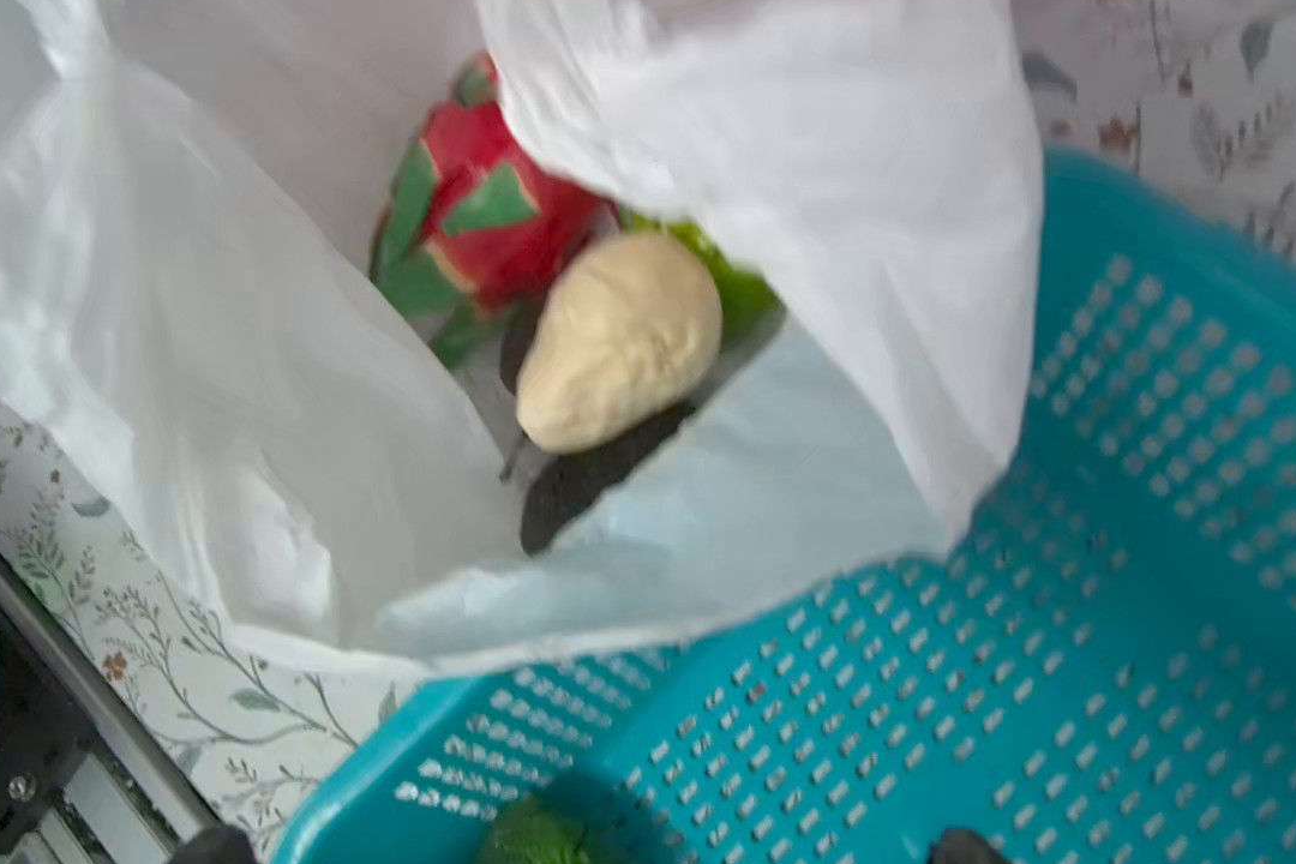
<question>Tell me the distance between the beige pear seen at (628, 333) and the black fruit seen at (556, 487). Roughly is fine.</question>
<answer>Looks like 71 millimetres.</answer>
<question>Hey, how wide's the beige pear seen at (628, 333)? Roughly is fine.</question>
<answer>About 83 millimetres.</answer>
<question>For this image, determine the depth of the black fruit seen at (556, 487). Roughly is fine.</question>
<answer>It's roughly 325 millimetres from the lens.</answer>
